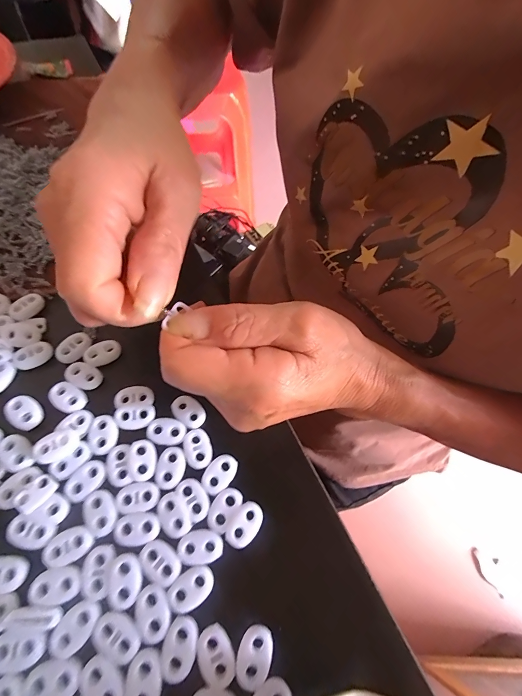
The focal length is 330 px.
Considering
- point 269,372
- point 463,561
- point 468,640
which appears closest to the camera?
point 269,372

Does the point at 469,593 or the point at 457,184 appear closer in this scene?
the point at 457,184

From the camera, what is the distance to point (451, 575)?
2.817ft

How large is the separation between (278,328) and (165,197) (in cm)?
7.6

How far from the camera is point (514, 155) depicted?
0.147 m

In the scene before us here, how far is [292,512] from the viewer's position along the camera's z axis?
0.247m

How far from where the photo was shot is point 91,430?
7.48 inches

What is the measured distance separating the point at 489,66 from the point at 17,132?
0.365 m

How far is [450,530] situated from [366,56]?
1.102 metres

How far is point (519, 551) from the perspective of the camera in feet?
2.786

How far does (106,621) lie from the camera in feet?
0.502

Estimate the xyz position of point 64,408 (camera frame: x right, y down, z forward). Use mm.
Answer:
(-118, 36, 195)

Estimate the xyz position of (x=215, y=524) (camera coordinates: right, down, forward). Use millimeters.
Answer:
(-25, 94, 175)

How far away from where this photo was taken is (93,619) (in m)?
0.152

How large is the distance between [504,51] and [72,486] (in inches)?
11.05

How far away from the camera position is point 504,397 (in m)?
0.192

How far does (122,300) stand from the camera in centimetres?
14.1

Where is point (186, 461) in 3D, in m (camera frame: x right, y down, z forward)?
(-0.043, 0.065, 0.188)

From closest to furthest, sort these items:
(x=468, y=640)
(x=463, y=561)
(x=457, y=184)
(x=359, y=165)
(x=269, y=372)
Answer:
(x=269, y=372) → (x=457, y=184) → (x=359, y=165) → (x=468, y=640) → (x=463, y=561)

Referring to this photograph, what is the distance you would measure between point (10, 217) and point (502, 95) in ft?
1.045

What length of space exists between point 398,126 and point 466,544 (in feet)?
3.545

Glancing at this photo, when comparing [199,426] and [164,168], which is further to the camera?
[199,426]

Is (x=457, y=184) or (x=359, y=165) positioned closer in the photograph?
(x=457, y=184)
